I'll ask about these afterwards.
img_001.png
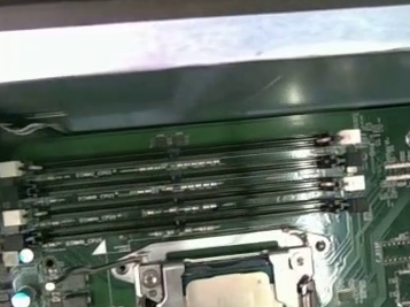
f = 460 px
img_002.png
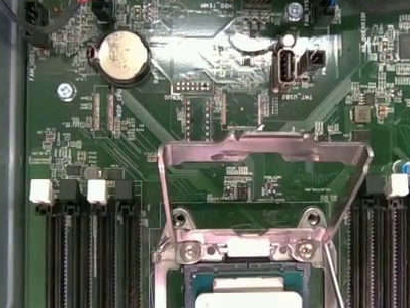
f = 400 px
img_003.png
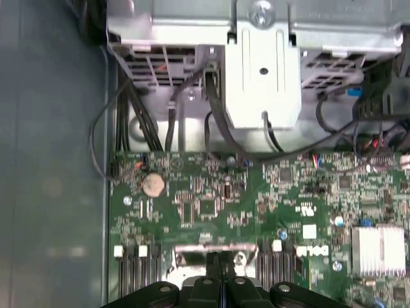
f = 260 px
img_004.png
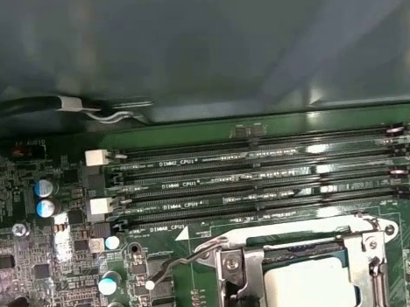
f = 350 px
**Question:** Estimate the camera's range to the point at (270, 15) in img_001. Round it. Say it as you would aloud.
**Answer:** six centimetres

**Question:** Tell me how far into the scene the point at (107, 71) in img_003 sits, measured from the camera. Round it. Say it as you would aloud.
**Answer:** twenty-three centimetres

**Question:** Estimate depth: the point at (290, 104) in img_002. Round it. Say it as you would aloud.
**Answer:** seventeen centimetres

